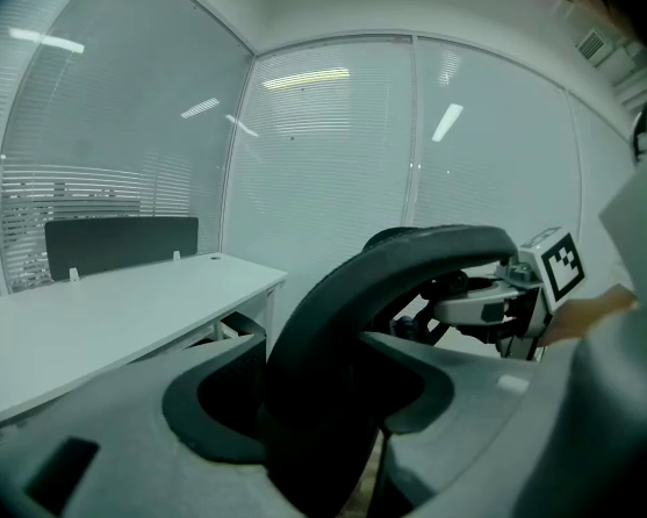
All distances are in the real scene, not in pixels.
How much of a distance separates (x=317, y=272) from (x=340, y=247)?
0.196 m

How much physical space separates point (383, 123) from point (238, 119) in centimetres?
100.2

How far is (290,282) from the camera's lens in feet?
3.474

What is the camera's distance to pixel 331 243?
950 millimetres

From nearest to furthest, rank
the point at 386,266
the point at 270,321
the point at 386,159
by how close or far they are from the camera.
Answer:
the point at 386,266 → the point at 386,159 → the point at 270,321

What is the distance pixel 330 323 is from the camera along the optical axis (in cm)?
7.2

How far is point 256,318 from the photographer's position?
1.180m

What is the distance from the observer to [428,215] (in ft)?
2.621

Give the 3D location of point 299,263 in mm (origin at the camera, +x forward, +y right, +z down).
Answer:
(1022, -143, 24)

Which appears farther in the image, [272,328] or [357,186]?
[272,328]

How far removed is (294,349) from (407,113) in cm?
113.4

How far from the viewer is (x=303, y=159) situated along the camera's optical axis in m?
0.906

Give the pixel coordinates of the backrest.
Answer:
[124, 244]

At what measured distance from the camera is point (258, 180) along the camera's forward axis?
100.3 cm

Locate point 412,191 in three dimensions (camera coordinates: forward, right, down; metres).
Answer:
(0.797, 0.452, -0.336)

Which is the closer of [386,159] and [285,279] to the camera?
[386,159]

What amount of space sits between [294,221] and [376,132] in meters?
0.667

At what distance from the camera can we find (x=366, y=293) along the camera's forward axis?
0.071m
